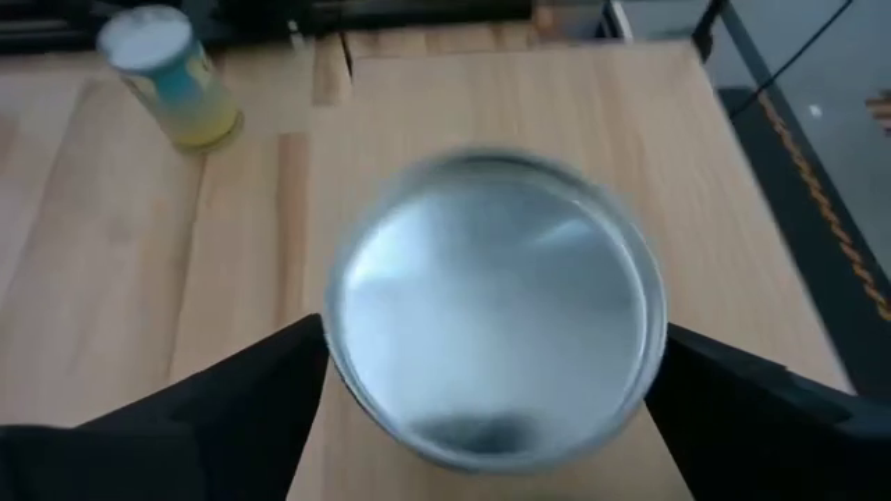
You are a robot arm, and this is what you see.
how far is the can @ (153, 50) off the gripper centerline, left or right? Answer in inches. Maybe 8.8 in to the left.
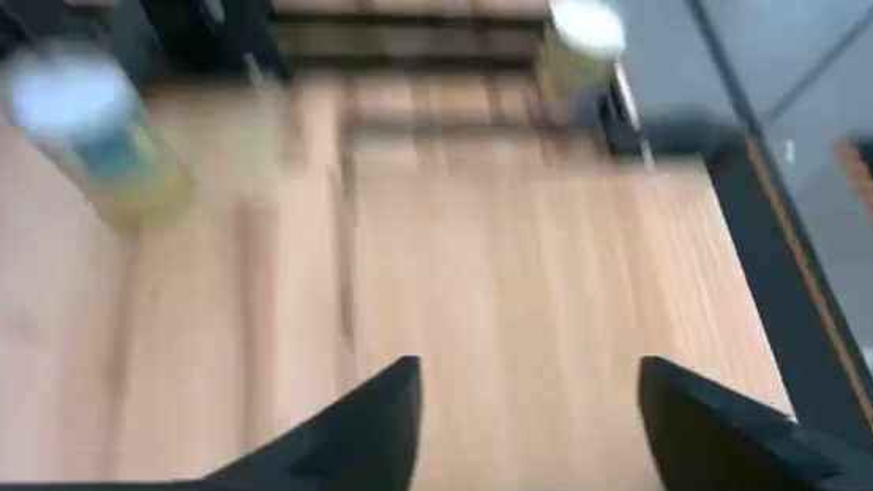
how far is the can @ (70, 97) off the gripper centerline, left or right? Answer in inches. Maybe 10.2 in to the left.
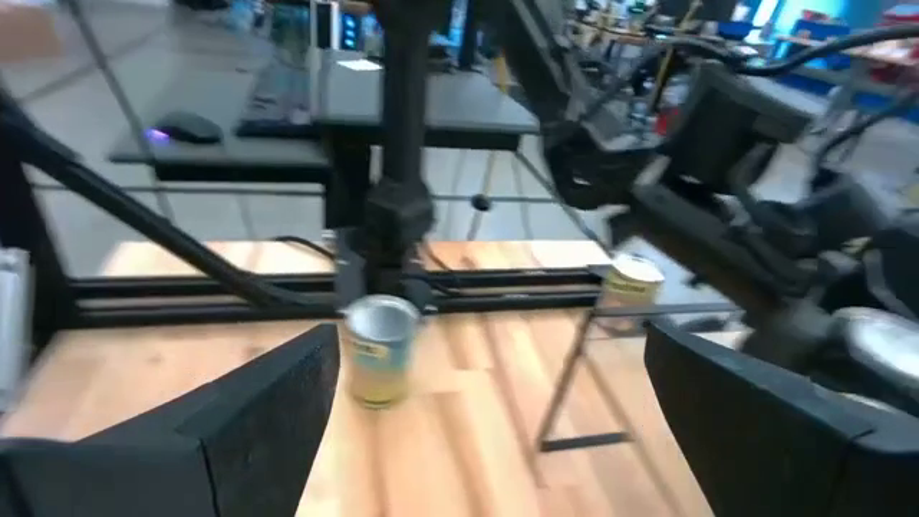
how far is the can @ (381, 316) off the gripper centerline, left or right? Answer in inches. Maybe 3.4 in to the left.
